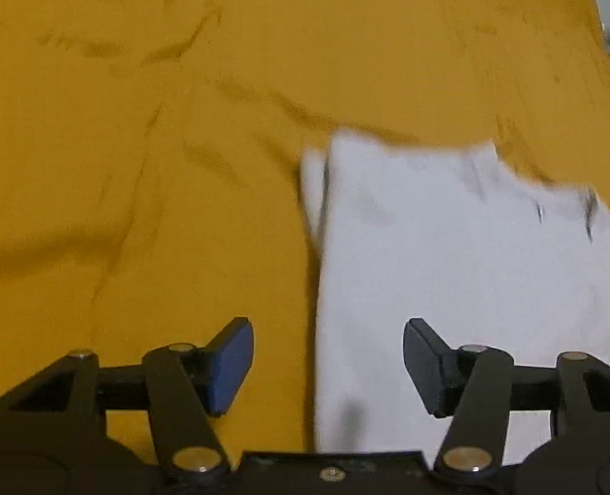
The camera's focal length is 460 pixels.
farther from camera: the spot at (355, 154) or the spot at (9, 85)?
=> The spot at (355, 154), by depth.
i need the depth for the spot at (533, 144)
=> Its depth is about 43.6 cm.
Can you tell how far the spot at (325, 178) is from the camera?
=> Somewhere near 27.4 cm.
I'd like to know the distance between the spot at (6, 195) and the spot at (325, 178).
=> About 17.9 cm apart.
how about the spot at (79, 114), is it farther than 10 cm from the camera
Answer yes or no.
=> Yes
